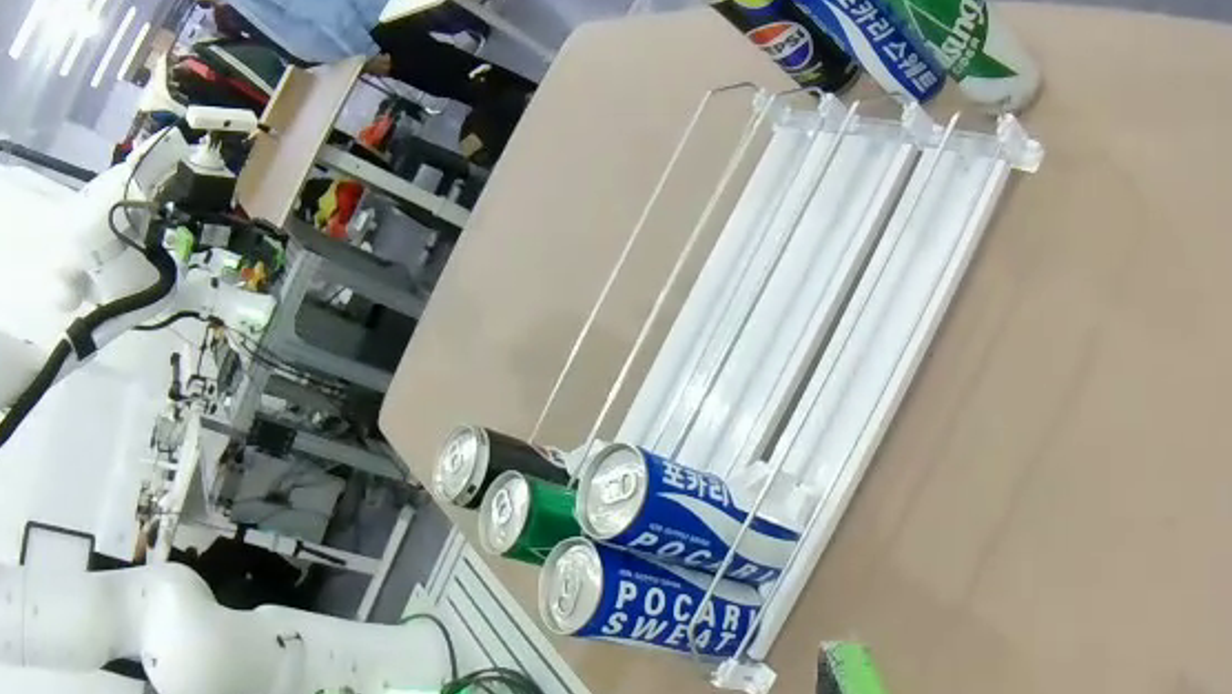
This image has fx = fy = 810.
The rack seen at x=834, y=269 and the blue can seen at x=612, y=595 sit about 27 cm from each other.
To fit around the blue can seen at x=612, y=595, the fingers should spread 5 cm.
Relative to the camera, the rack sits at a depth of 52 cm.
